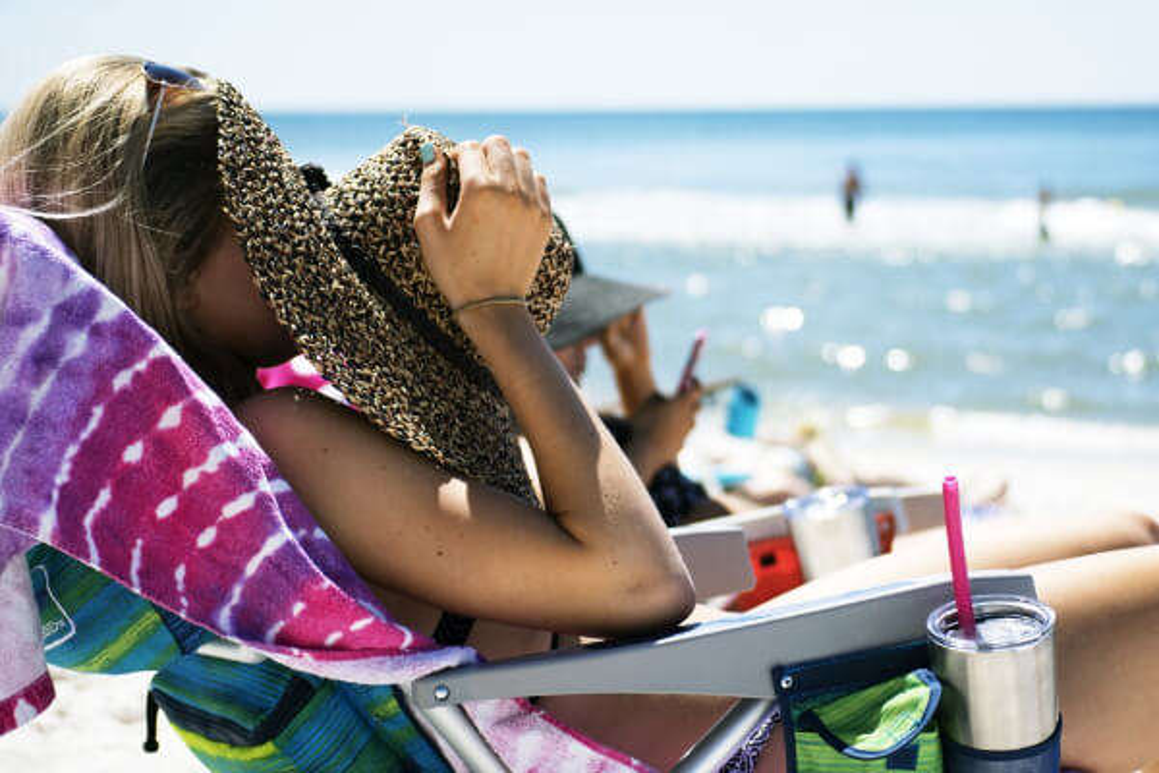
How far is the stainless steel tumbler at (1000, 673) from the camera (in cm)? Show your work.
Edge pixels: (995, 595), (995, 753)
Real size parallel to the image plane ≈ 10.4 cm
Size in pixels = 753 - 595 = 158 px
Focal length ≈ 3650 px
Depth = focal length * real size / size in pixels = 3650 * 10.4 / 158 = 240.3 cm
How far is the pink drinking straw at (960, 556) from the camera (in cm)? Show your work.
Edge pixels: (947, 475), (967, 637)
Real size parallel to the image plane ≈ 10.9 cm
Size in pixels = sqrt((967 - 947)^2 + (637 - 475)^2) = 163 px
Depth = focal length * real size / size in pixels = 3650 * 10.9 / 163 = 244.1 cm
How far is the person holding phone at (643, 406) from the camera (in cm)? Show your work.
Edge pixels: (573, 269), (729, 511)
Real size parallel to the image plane ≈ 29.9 cm
Size in pixels = sqrt((729 - 573)^2 + (511 - 269)^2) = 288 px
Depth = focal length * real size / size in pixels = 3650 * 29.9 / 288 = 378.9 cm
